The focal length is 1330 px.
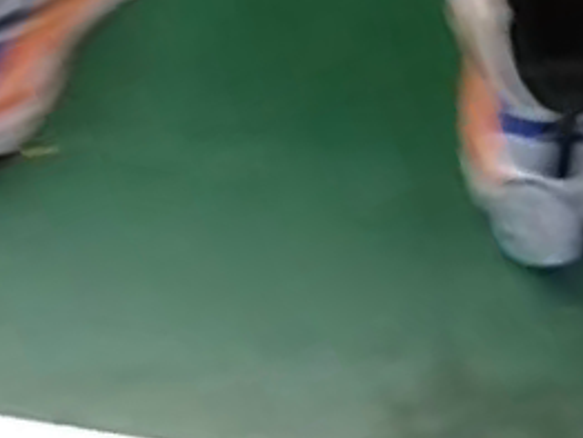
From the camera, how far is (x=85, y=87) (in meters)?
0.791

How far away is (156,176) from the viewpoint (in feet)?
2.458

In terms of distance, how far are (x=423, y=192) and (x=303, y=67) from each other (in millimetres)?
117

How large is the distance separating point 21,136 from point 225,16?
0.470 feet

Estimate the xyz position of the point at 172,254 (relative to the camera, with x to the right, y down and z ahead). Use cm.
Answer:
(-6.4, 1.9, 71.9)

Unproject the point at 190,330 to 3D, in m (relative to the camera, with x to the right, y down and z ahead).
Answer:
(-0.052, 0.057, 0.688)

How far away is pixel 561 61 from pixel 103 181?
269 mm

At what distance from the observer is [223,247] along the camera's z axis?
0.715m

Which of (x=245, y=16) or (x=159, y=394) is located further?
(x=245, y=16)

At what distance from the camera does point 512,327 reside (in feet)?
2.113

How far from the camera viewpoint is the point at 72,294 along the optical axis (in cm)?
71.0

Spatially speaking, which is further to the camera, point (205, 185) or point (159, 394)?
point (205, 185)

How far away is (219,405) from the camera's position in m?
0.655

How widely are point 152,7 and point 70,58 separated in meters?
0.068

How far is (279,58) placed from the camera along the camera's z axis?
2.539ft

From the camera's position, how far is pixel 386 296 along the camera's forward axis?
0.673 metres

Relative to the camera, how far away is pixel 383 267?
68.3cm

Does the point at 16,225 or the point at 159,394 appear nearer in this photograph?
the point at 159,394

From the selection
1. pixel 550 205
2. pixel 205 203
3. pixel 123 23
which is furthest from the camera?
pixel 123 23

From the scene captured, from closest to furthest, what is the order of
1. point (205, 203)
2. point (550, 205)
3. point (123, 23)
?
point (550, 205), point (205, 203), point (123, 23)

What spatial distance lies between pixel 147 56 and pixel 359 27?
0.127 m

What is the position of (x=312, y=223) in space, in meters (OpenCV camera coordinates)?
(0.011, 0.002, 0.710)

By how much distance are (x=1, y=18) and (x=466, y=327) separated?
0.292 m
